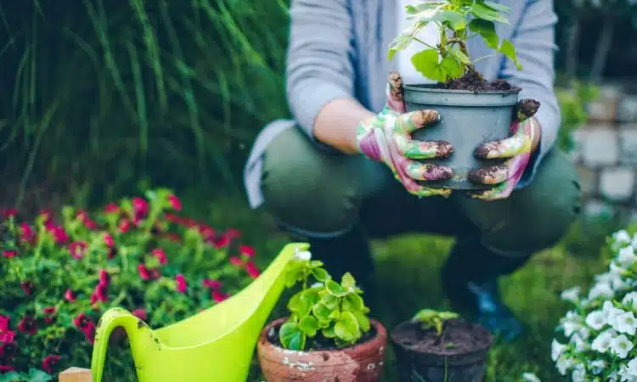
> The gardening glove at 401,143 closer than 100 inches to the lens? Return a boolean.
true
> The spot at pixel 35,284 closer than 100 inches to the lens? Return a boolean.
true
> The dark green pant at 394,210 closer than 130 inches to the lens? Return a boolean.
true
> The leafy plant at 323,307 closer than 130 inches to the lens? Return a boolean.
true
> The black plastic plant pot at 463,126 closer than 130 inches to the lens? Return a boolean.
true
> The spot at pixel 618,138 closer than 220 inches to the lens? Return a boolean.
true
